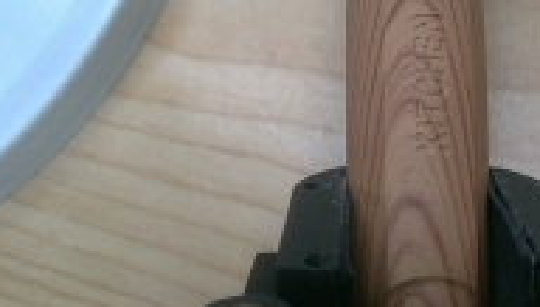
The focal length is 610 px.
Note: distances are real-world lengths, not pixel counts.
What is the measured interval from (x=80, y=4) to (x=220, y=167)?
0.047m

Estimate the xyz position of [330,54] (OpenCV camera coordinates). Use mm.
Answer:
(13, -21, 131)

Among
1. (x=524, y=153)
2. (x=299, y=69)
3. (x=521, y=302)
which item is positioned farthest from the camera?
(x=299, y=69)

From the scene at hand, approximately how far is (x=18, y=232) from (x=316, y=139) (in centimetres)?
7.1

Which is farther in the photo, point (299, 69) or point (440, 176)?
point (299, 69)

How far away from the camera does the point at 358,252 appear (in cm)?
8.9

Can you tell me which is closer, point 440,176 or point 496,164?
point 440,176

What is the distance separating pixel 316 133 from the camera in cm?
12.8

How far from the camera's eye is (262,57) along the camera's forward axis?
0.449ft

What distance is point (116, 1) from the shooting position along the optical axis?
140 mm

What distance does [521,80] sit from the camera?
0.116 metres

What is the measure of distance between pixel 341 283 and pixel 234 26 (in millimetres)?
82

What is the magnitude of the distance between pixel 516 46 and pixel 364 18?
40 mm

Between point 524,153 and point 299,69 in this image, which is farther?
point 299,69

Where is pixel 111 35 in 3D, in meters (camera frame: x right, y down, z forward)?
(-0.033, -0.025, 0.141)

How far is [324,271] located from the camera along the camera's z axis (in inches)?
2.87

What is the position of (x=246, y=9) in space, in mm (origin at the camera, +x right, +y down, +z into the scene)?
(-4, -31, 141)

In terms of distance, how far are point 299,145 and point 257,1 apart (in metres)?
0.035

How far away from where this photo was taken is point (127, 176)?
14.1 centimetres

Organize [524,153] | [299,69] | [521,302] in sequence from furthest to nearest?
[299,69] → [524,153] → [521,302]

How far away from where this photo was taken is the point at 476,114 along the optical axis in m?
0.089

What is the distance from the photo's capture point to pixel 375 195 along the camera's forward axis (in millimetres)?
89
